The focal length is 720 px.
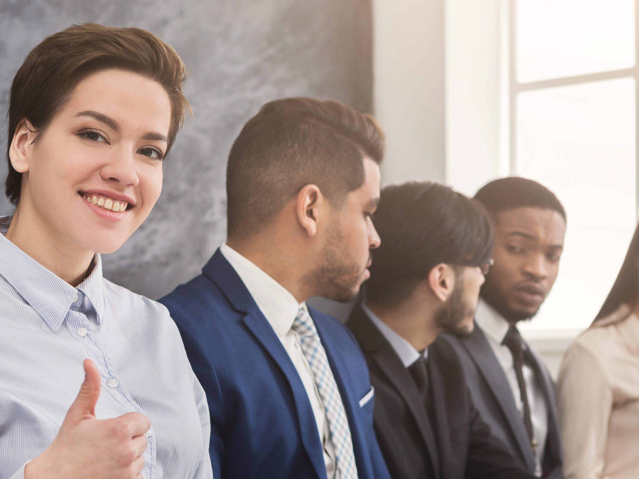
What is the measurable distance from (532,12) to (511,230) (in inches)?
56.0

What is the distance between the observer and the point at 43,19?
5.41 ft

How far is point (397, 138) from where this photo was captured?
3205 millimetres

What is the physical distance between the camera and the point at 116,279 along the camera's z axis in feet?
6.03

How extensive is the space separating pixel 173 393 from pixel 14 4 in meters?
1.00

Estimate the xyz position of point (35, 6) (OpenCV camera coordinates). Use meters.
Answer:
(-0.65, -0.54, 1.63)

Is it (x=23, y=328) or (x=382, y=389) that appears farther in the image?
(x=382, y=389)

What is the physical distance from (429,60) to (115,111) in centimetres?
236

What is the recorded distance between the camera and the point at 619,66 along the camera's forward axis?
3407 millimetres

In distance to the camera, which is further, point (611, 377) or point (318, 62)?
point (318, 62)

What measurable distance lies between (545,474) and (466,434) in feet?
1.70

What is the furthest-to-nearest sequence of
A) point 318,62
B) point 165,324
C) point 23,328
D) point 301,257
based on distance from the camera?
point 318,62
point 301,257
point 165,324
point 23,328

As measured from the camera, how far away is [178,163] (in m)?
2.07

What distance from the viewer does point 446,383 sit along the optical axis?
2.23 meters

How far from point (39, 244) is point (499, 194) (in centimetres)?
197

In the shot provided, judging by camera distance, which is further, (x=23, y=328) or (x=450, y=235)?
(x=450, y=235)

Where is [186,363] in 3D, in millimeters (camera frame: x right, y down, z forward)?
(-223, 207, 1196)

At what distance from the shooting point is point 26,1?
161 centimetres

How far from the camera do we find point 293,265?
1.79 m

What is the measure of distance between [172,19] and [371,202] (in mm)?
784

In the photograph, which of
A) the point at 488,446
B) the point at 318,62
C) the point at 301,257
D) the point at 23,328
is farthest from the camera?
the point at 318,62

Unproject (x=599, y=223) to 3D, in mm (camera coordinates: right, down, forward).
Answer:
(1258, -72, 3284)

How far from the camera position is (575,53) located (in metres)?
3.48
